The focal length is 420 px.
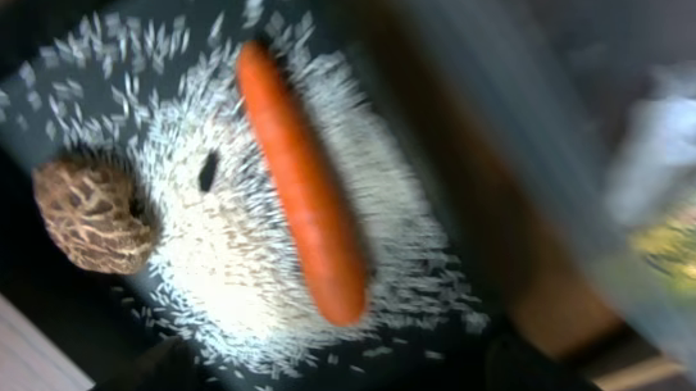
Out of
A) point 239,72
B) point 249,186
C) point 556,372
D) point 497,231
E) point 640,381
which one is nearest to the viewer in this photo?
point 556,372

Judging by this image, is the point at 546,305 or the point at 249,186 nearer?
the point at 249,186

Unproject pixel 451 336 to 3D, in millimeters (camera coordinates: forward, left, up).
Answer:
(250, -63, -85)

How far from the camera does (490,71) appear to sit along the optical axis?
0.206m

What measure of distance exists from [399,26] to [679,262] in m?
0.188

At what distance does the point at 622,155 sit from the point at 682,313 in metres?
0.095

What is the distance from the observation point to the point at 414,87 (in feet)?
0.672

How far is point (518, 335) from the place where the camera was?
0.848 feet

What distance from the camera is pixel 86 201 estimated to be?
0.601ft

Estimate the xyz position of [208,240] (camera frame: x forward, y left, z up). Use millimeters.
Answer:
(214, 73, -23)

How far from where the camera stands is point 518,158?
22.1 centimetres

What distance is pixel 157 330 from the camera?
0.228 m

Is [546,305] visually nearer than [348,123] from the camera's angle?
No

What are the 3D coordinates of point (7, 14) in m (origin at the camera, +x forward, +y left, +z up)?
(0.160, 0.132, 0.070)

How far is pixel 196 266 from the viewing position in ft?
0.716

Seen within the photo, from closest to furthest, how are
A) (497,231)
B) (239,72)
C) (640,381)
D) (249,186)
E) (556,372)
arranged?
(556,372) < (239,72) < (249,186) < (497,231) < (640,381)

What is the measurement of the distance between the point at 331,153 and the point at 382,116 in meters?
0.031

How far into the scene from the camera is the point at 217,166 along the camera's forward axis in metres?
0.203

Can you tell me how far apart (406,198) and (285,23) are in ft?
0.336

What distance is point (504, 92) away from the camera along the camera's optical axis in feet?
0.689

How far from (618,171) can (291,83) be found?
0.581 feet

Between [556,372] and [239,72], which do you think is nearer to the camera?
[556,372]

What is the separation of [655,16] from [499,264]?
146 millimetres
